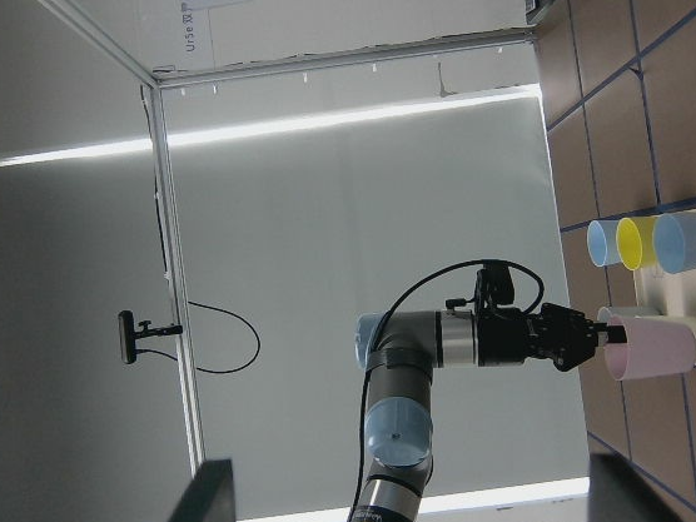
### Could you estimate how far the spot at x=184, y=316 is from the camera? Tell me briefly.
Roughly 1.45 m.

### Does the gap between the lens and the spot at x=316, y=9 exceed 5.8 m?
No.

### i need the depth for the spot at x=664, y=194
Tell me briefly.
About 0.87 m.

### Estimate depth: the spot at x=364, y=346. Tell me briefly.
Its depth is about 0.76 m.

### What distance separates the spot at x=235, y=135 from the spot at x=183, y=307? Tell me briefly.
Estimated: 0.64 m.

